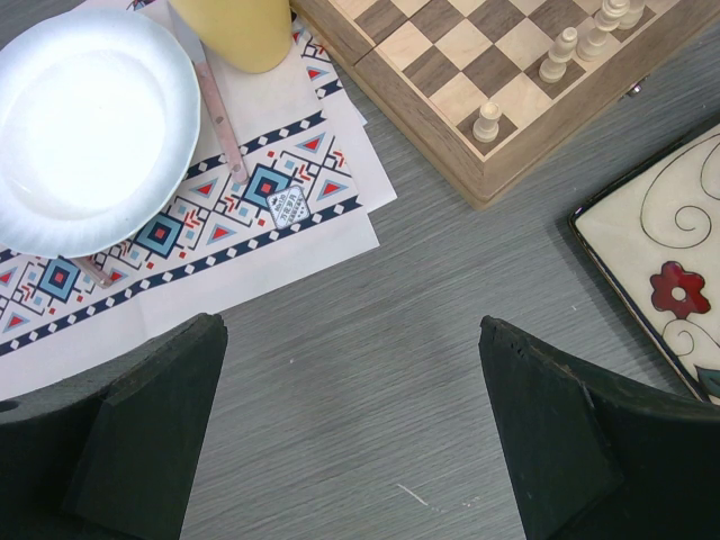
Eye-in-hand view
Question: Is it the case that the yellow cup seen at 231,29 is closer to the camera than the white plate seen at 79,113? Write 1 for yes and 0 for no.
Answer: 1

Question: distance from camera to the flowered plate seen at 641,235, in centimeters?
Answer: Approx. 29.0 cm.

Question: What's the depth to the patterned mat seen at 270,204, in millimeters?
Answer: Approx. 347 mm.

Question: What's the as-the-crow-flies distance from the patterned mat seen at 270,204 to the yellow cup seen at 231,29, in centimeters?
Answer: Approx. 12.4 cm.

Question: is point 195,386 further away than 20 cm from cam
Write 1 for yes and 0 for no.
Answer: 0

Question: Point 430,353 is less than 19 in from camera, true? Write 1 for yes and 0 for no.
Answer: 1

